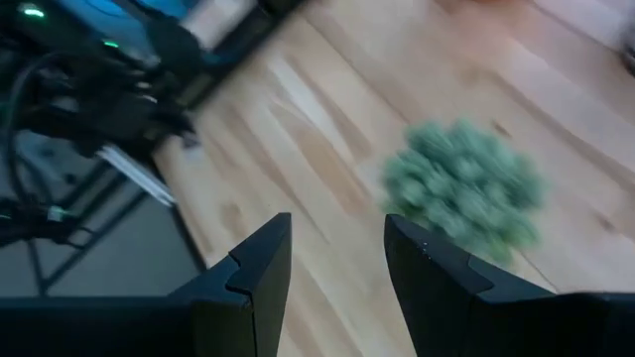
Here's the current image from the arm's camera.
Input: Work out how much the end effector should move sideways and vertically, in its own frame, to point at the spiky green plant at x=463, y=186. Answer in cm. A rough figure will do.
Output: 11 centimeters right, then 5 centimeters down
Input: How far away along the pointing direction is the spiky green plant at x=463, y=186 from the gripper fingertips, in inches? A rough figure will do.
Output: 6 inches
